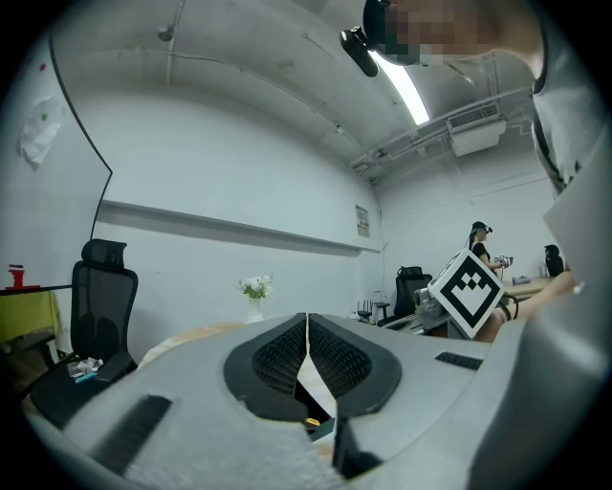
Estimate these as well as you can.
Looking at this photo, would you say the spot at pixel (209, 202) is nearer to the camera than the spot at pixel (436, 206)? Write 1 for yes and 0 for no.
1
distance camera the spot at pixel (220, 180)
~1.17 m.
What's the range from the camera to the spot at pixel (388, 218)?
~2.79 m.
Camera distance of the spot at pixel (301, 123)?
~1.82 m.
I'm wondering how far the spot at pixel (301, 123) is from the spot at pixel (388, 218).
~2.43 m.
what depth is the spot at pixel (427, 197) at
~2.17 m.
